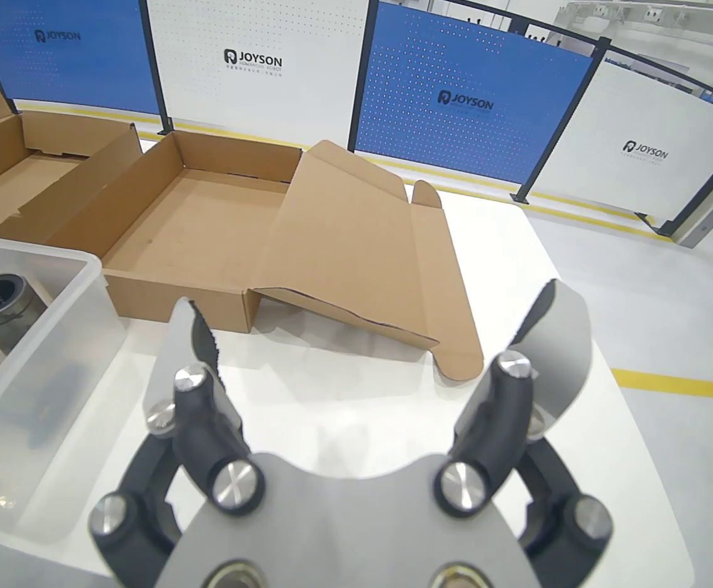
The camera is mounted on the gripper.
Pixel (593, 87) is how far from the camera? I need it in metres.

1.805 metres

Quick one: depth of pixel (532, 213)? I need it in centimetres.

224.5 centimetres

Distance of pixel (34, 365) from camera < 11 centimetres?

no

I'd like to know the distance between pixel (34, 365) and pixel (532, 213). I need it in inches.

105.1 inches

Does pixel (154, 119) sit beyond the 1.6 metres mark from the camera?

yes

